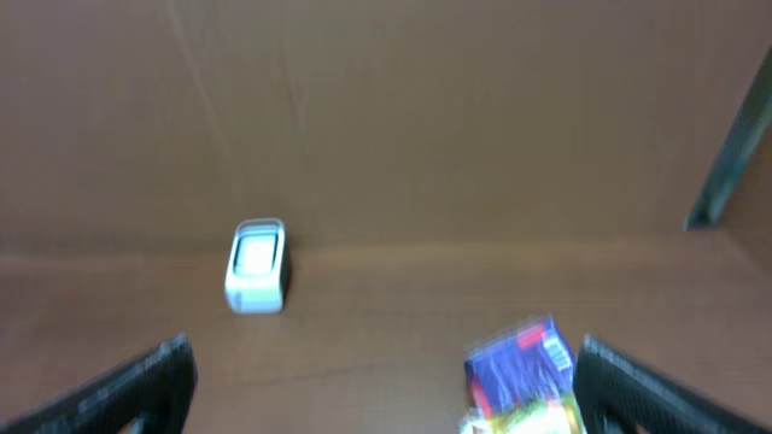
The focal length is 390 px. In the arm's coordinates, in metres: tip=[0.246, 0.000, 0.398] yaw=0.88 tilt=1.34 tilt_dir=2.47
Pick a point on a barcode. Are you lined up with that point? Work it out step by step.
Barcode: pixel (553, 345)
Going straight down, the gripper lands: below the image
Offset right in the image ≈ 0.168 m
Offset up in the image ≈ 0.213 m
Image right, in the arm's axes = (cos(yaw), sin(yaw)) = (cos(0.88), sin(0.88)) = (0.637, 0.771)
Image up, in the arm's axes = (-sin(yaw), cos(yaw)) = (-0.771, 0.637)
Move = offset right × image right + offset up × image up = 0.168 × (0.637, 0.771) + 0.213 × (-0.771, 0.637) = (-0.057, 0.265) m
Target = tip + move = (0.246, 0.000) + (-0.057, 0.265) = (0.189, 0.265) m
Length of the move = √((-0.057)² + 0.265²) = 0.271 m
Lined up (within 0.02 m)? 0.271 ≥ 0.02, so no
